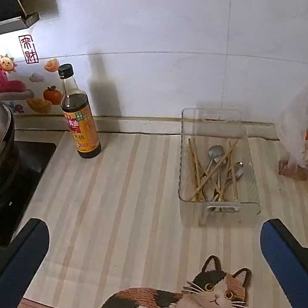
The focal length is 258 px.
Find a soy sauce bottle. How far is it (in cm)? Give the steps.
Pixel: (79, 120)
Edges: (64, 115), (90, 107)
Size in pixels = sqrt((90 - 64)^2 + (115 - 107)^2) = 27 px
Actual size: about 6.1 cm
Distance = focal length * actual size / size in pixels = 258 * 6.1 / 27 = 58.3 cm
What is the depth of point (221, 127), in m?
0.65
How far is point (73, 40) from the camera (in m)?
0.54
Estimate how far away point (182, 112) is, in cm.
57.8
